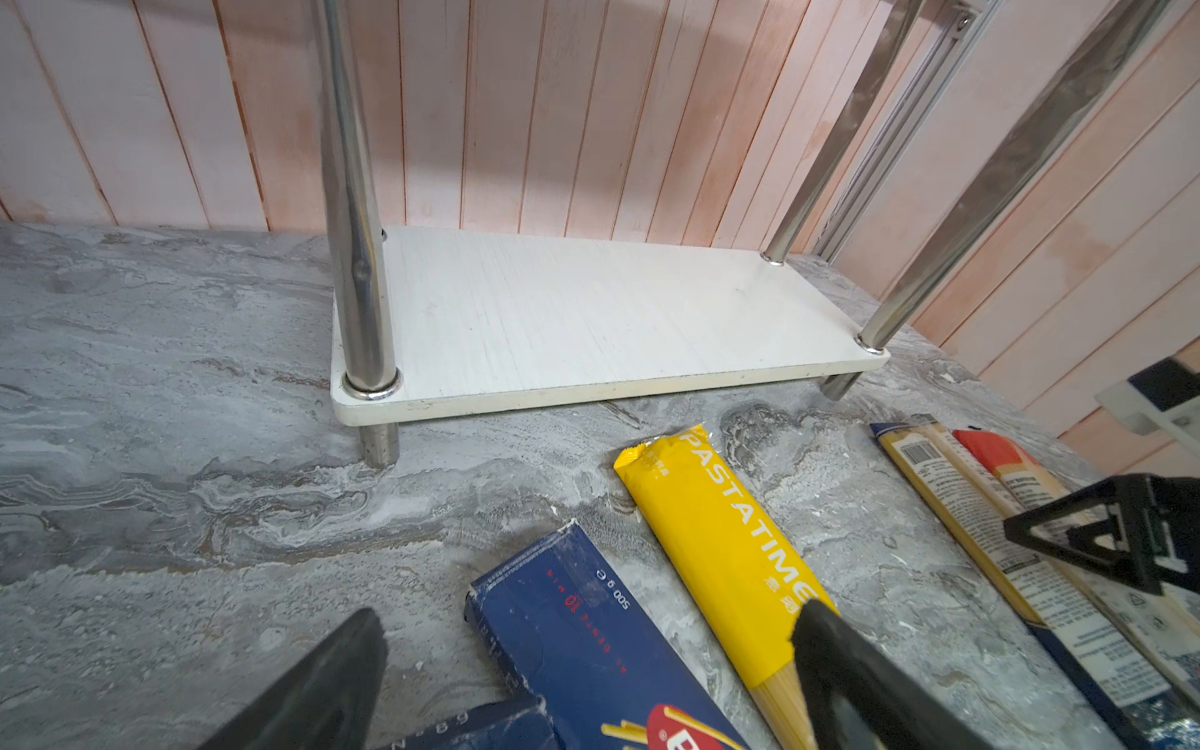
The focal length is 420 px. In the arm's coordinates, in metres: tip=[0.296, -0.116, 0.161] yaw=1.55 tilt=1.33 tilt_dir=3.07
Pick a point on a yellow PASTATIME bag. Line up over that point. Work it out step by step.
Yellow PASTATIME bag: pixel (747, 579)
Spot straight below the gripper: (532, 731)
Gap right in the picture: about 0.130 m
Gap up in the picture: about 0.083 m
Picture right, in the arm's axes = (cos(yaw), sin(yaw)) = (cos(1.55), sin(1.55)) = (0.021, 1.000)
Picture up, in the arm's axes = (-sin(yaw), cos(yaw)) = (-1.000, 0.021)
Move = gap right * picture right + gap up * picture up = 0.130 * (0.021, 1.000) + 0.083 * (-1.000, 0.021) = (-0.080, 0.132) m
New position = tip + move = (0.296, -0.116) + (-0.080, 0.132) = (0.216, 0.016) m
Length of the move = sqrt((-0.080)^2 + 0.132^2) = 0.154 m
Lined up to begin with (within 0.02 m)? 0.154 >= 0.02, so no
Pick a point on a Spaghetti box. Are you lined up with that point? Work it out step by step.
Spaghetti box: pixel (577, 647)
Spot straight below the gripper: (532, 731)
Gap right in the picture: about 0.021 m
Gap up in the picture: about 0.036 m
Picture right, in the arm's axes = (cos(yaw), sin(yaw)) = (cos(1.55), sin(1.55)) = (0.021, 1.000)
Picture up, in the arm's axes = (-sin(yaw), cos(yaw)) = (-1.000, 0.021)
Move = gap right * picture right + gap up * picture up = 0.021 * (0.021, 1.000) + 0.036 * (-1.000, 0.021) = (-0.036, 0.022) m
New position = tip + move = (0.296, -0.116) + (-0.036, 0.022) = (0.260, -0.094) m
Length of the move = sqrt((-0.036)^2 + 0.022^2) = 0.042 m
Lined up (within 0.02 m)? 0.042 >= 0.02, so no
